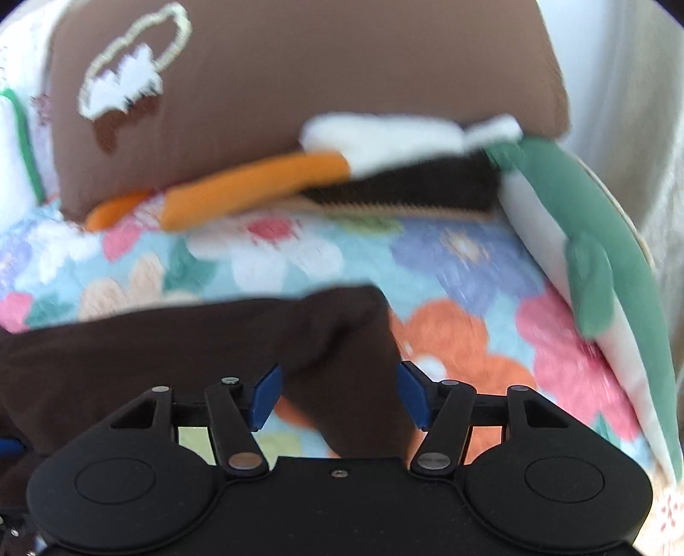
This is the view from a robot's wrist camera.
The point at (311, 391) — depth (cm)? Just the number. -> 17.4
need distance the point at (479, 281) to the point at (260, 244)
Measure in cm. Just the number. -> 18.0
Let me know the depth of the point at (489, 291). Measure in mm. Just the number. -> 230
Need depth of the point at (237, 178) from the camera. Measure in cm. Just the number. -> 22.1
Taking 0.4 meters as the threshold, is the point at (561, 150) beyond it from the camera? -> No.
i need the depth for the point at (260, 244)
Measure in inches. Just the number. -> 9.9
